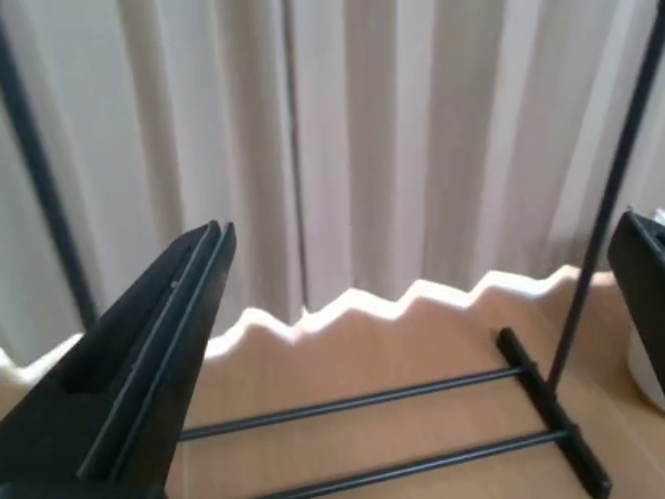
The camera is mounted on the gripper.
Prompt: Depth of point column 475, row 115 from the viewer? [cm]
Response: 106.3 cm.

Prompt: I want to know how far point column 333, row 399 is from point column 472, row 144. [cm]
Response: 60.4 cm.

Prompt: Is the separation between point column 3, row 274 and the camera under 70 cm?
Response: No.

